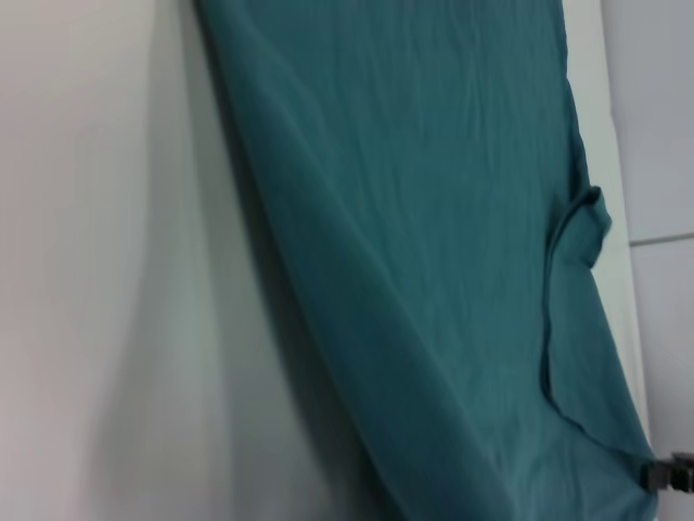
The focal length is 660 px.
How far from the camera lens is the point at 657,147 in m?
0.88

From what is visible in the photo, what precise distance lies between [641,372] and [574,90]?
0.36 metres

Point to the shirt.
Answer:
(434,239)

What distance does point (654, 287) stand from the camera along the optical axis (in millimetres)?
850

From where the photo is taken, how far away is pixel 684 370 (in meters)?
0.82

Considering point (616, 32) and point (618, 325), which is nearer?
point (618, 325)

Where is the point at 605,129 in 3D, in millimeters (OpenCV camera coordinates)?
(334, -170, 839)

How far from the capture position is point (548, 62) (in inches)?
23.16

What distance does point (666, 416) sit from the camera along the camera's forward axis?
82.0cm

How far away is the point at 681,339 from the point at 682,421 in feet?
0.33

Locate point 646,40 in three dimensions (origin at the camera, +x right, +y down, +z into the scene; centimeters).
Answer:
(41.9, -30.6, 90.9)

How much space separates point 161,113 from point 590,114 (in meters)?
0.67

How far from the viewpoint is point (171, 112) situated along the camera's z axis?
206 millimetres

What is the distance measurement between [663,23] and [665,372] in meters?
0.47

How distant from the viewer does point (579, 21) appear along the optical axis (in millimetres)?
778

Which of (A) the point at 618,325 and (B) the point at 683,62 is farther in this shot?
(B) the point at 683,62

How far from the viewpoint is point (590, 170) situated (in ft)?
2.35
